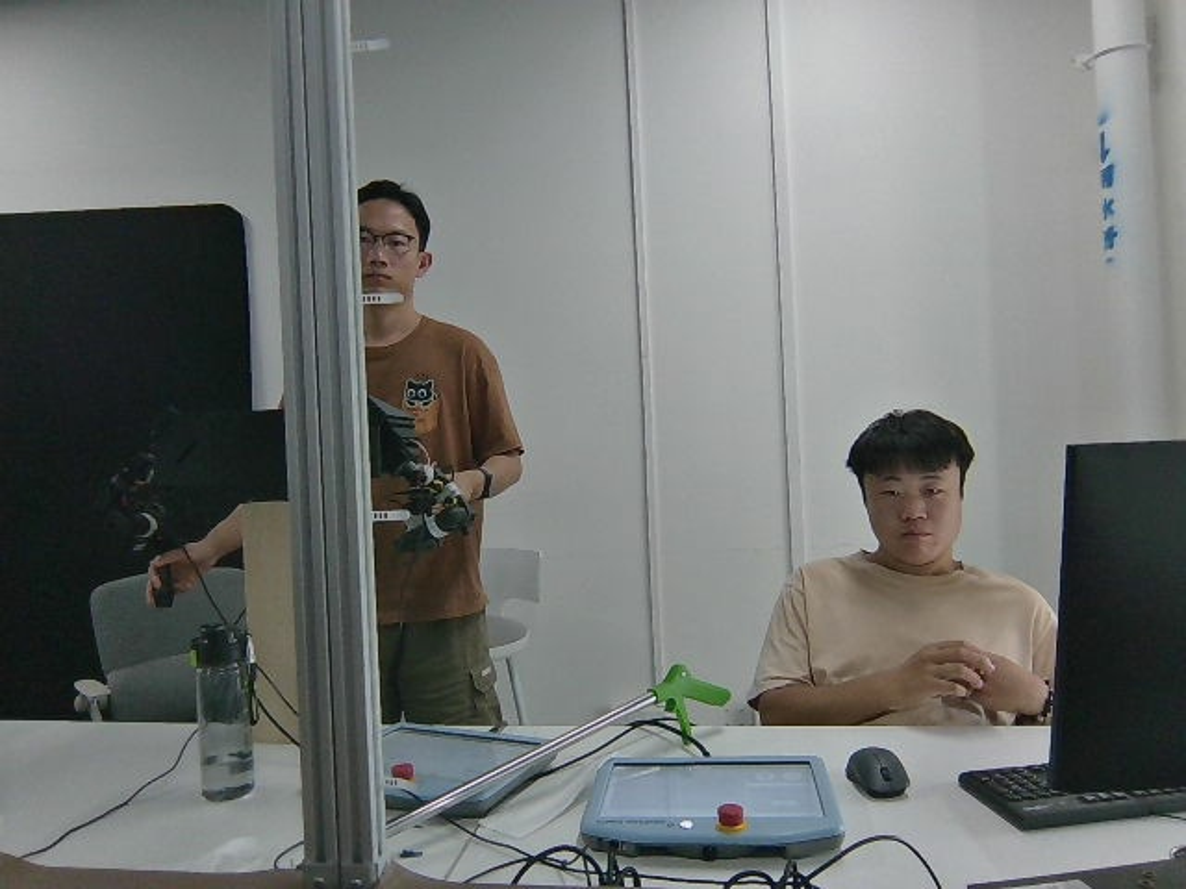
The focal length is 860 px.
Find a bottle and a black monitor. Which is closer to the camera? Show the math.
Bottle: at (219, 649), depth ~ 117.7 cm
Black monitor: at (1118, 730), depth ~ 76.1 cm
Comparison: 76.1 < 117.7
Closer to the camera: black monitor
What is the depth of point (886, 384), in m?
2.543
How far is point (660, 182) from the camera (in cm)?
261.6
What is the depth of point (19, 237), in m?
2.814
